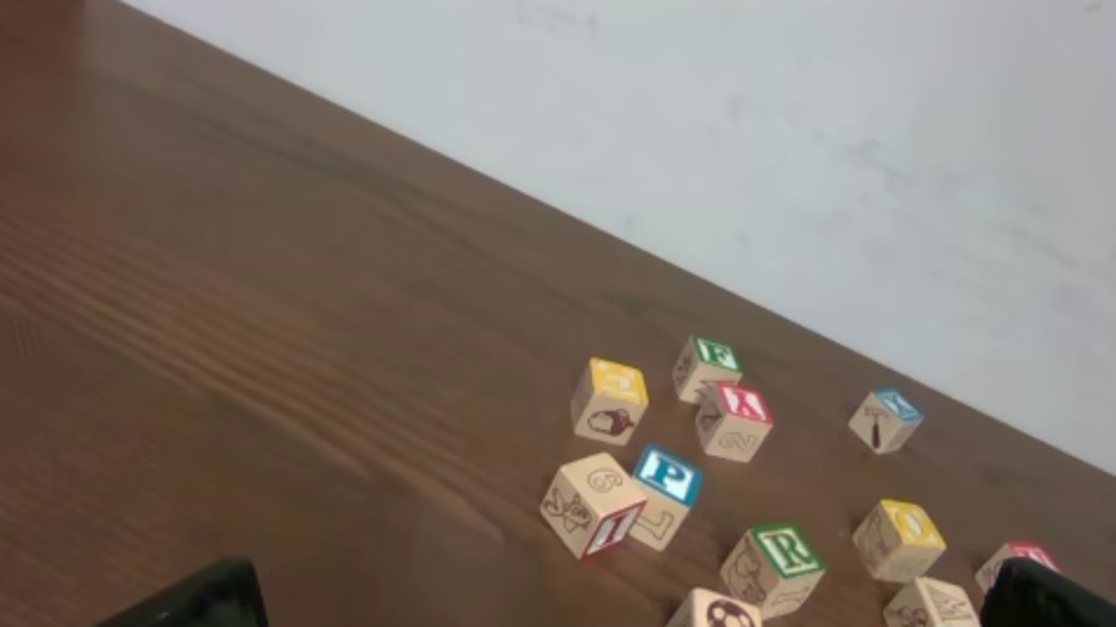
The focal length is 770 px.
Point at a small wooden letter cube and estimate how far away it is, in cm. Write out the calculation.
Location: (771, 569)
Endpoints: (741, 542), (807, 595)
Size in pixels = √((807 − 741)² + (595 − 542)²) = 85 px
Actual size ≈ 3.8 cm
Distance from the camera = focal length × actual size ÷ size in pixels = 770 × 3.8 ÷ 85 = 34.4 cm
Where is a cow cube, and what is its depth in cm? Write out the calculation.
Location: (898, 541)
Endpoints: (865, 561), (928, 520)
Size in pixels = √((928 − 865)² + (561 − 520)²) = 75 px
Actual size ≈ 4.0 cm
Distance from the camera = focal length × actual size ÷ size in pixels = 770 × 4.0 ÷ 75 = 41.1 cm
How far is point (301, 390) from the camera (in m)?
0.346
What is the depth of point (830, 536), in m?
0.414
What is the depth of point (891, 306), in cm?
61.3
